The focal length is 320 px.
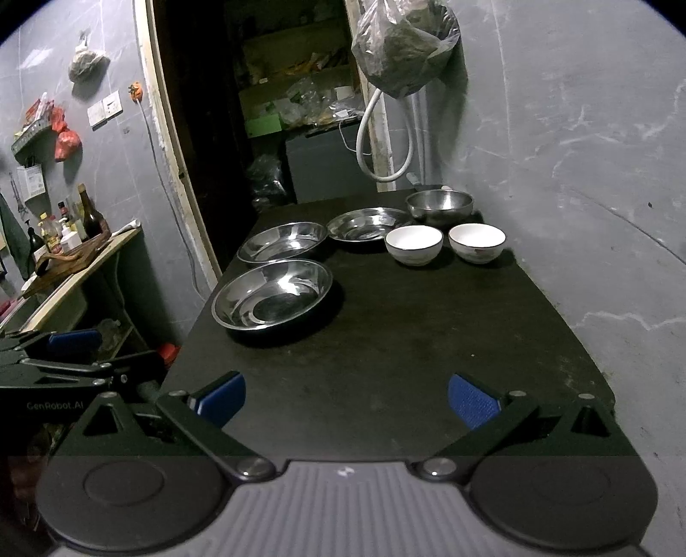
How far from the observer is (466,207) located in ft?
1.635

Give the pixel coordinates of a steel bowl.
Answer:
(440, 207)

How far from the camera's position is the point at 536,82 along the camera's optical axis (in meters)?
0.260

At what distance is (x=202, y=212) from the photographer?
3.697 feet

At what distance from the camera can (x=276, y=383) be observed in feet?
1.006

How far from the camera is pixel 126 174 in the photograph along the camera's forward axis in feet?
3.046

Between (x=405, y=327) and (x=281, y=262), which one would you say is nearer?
(x=405, y=327)

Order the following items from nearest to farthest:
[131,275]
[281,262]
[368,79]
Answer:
[281,262], [368,79], [131,275]

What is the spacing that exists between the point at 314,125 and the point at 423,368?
82.34 inches

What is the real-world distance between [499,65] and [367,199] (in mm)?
473

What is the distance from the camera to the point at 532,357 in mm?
276

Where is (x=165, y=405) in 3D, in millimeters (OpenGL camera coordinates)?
(-51, -31, -74)

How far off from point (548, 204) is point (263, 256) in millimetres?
464

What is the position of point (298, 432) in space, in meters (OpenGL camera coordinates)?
(-0.043, -0.120, -0.253)

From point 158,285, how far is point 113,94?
83.0 cm

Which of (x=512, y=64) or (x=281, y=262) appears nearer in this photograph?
(x=512, y=64)

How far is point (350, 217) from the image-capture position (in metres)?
0.607

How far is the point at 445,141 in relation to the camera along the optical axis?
66.9cm
